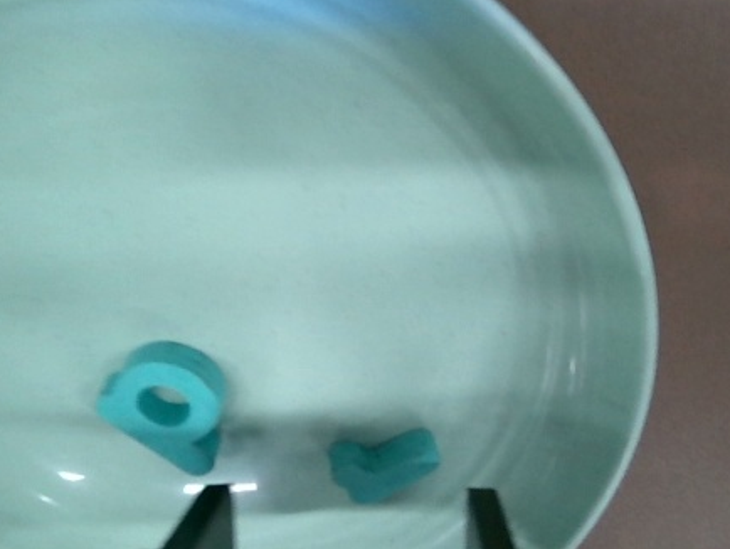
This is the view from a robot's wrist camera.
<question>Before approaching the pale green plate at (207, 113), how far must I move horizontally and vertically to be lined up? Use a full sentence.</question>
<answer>The horizontal and vertical correction to target the pale green plate is 25mm left and 96mm up.</answer>
